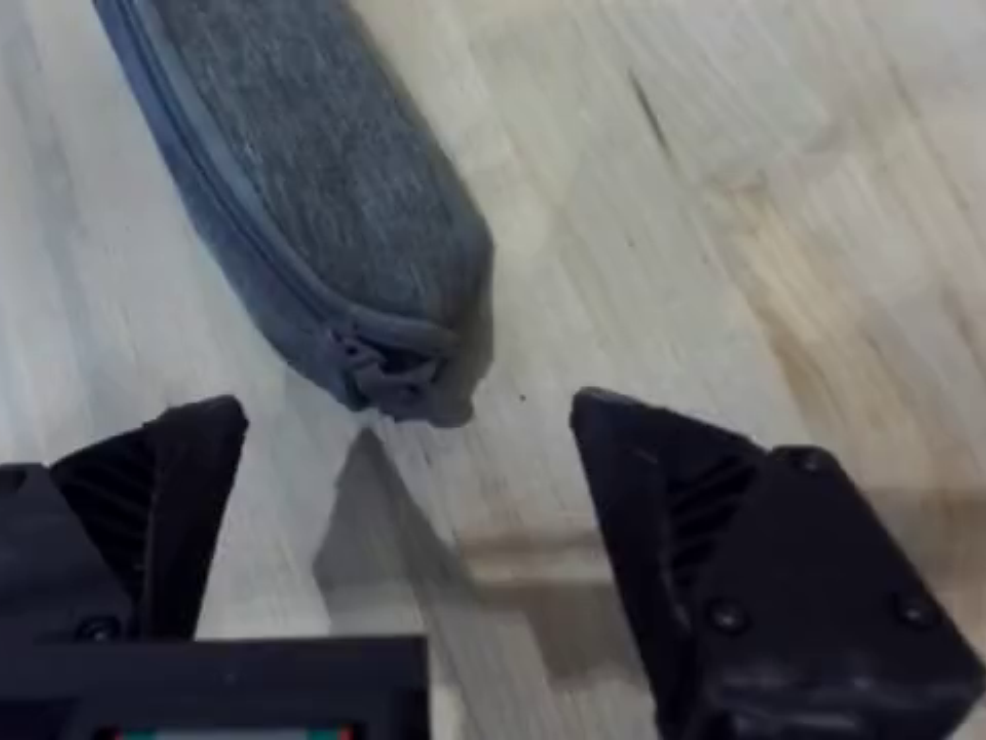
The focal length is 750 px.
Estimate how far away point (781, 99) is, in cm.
23.2
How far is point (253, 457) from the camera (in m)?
0.29
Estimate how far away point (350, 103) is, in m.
0.23
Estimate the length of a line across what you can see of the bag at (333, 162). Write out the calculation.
Physical span ≈ 8.1 cm
Endpoints: (205, 242), (413, 113)
Span in the image = sqrt((413 - 205)^2 + (242 - 113)^2) = 245 px
